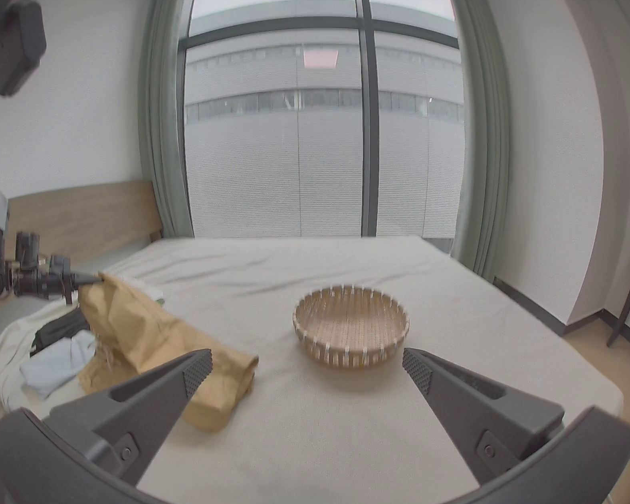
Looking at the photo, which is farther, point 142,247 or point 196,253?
point 142,247

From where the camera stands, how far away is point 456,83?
107.6 centimetres

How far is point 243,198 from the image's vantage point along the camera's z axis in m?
1.46

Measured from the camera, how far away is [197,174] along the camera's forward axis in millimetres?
1398

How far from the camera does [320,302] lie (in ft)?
1.91

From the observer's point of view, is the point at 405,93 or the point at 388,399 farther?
the point at 405,93

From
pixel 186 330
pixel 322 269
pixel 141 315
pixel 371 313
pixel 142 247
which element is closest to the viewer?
pixel 141 315

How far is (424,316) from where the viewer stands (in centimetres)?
56.2

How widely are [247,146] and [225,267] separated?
0.95 meters

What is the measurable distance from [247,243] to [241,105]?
1.01 m

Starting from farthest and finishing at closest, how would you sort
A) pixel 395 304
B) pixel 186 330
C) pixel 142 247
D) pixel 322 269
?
pixel 142 247 > pixel 322 269 > pixel 395 304 > pixel 186 330

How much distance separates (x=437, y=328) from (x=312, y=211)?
3.868 feet

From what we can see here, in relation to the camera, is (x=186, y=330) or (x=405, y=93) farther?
(x=405, y=93)

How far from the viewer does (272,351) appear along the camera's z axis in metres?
0.46

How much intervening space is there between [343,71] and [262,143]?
80.2cm

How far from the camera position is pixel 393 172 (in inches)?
51.92

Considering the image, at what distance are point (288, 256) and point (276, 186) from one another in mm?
649

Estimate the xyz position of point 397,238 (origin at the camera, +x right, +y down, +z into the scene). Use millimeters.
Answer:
(572, -96, 1389)

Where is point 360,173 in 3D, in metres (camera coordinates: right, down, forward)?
(0.332, -0.567, 1.435)

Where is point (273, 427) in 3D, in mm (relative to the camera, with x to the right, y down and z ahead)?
(-67, 299, 283)

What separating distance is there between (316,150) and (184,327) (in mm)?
1360

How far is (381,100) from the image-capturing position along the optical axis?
46.07 inches

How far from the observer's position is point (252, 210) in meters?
1.49
